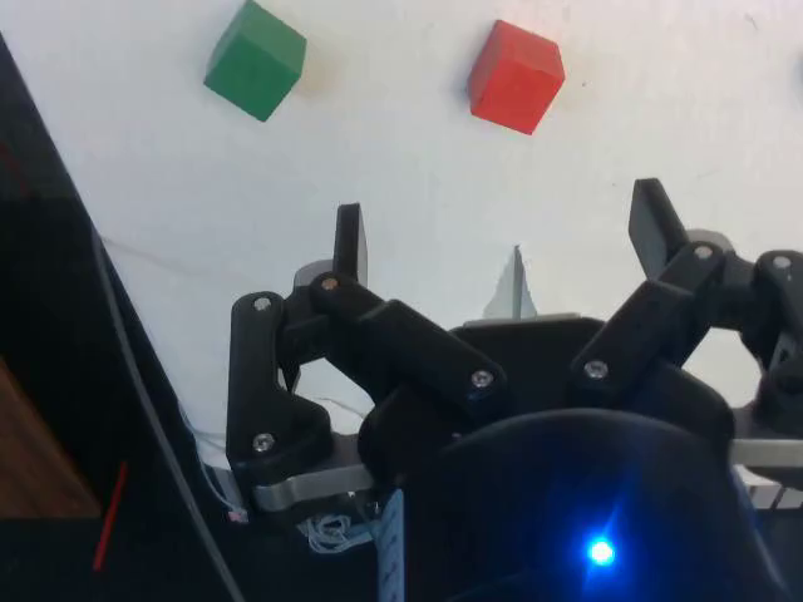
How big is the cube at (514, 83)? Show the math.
True size ≈ 6.7 cm
Opposite edges: (498, 123), (534, 34)
Size in pixels = √((534 - 498)² + (123 - 34)²) = 96 px
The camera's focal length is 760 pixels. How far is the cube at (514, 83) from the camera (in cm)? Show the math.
Distance = focal length · true size / size in pixels = 760 · 6.7 / 96 = 53.0 cm
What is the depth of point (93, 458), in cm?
124.9
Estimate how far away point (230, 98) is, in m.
0.535
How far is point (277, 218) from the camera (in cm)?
67.8
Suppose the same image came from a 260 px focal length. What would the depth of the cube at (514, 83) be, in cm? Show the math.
Distance = focal length · true size / size in pixels = 260 · 6.7 / 96 = 18.1 cm
